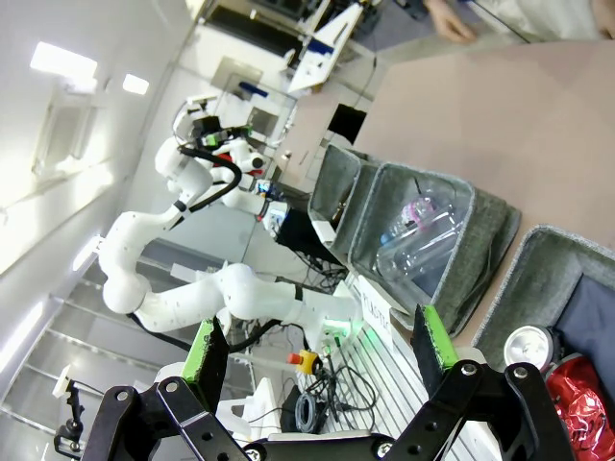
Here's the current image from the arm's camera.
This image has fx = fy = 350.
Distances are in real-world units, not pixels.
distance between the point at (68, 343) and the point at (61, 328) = 233 mm
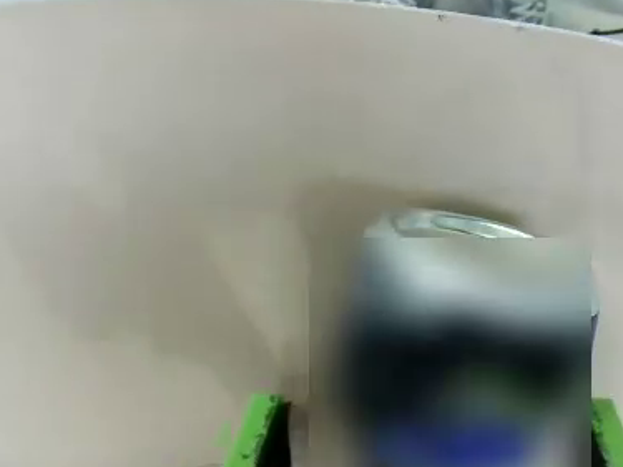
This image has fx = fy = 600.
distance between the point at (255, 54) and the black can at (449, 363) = 80 mm
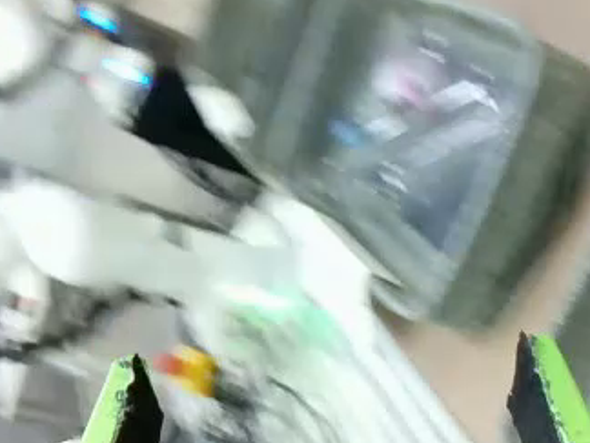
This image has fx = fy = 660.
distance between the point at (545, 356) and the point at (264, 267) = 873 mm
